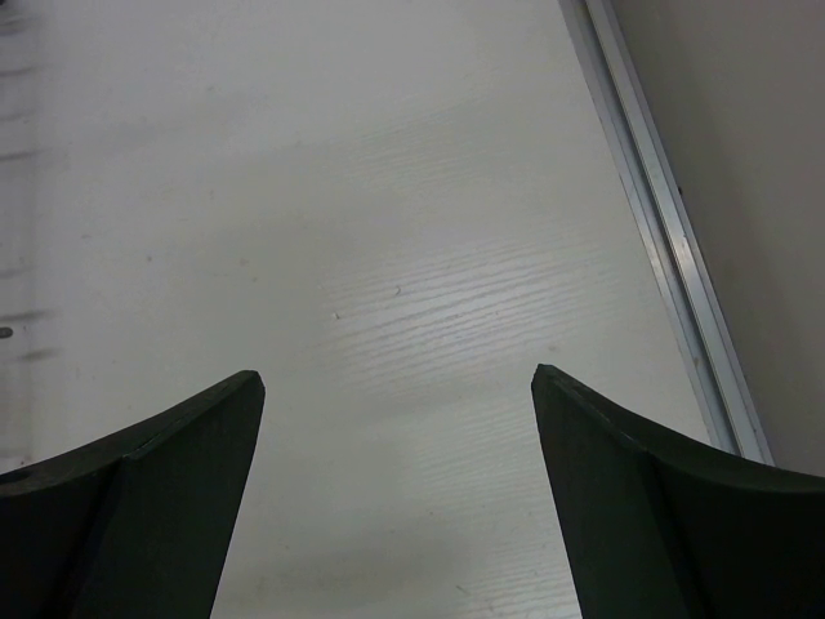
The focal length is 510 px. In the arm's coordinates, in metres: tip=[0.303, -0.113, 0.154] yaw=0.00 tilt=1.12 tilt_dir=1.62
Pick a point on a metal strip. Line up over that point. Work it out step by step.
Metal strip: pixel (651, 190)
Spot straight below the gripper: (430, 408)
Offset right in the image ≈ 0.139 m
Offset up in the image ≈ 0.132 m
Image right, in the arm's axes = (cos(yaw), sin(yaw)) = (cos(0.00), sin(0.00)) = (1.000, 0.000)
Image up, in the arm's axes = (-sin(yaw), cos(yaw)) = (0.000, 1.000)
Move = offset right × image right + offset up × image up = 0.139 × (1.000, 0.000) + 0.132 × (0.000, 1.000) = (0.139, 0.132) m
Goal = tip + move = (0.303, -0.113) + (0.139, 0.132) = (0.442, 0.019) m
Length of the move = √(0.139² + 0.132²) = 0.192 m
Lined up already (within 0.02 m)? 0.192 ≥ 0.02, so no
